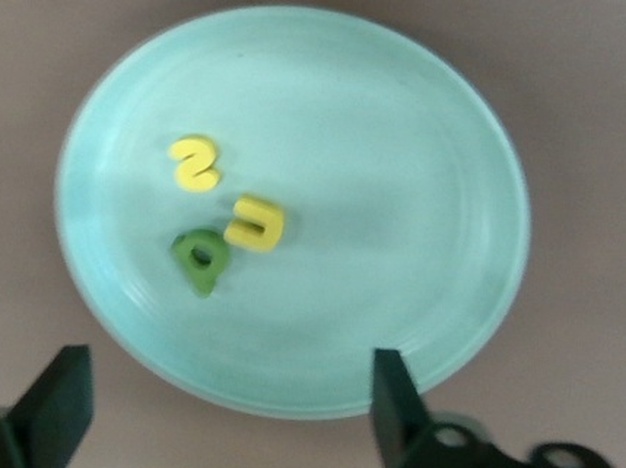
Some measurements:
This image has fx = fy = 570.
The real width of the round pale mint-green plate @ (336, 120) is roughly 20.1 centimetres.
Measured from the camera, the round pale mint-green plate @ (336, 120) is 24.1 centimetres away.
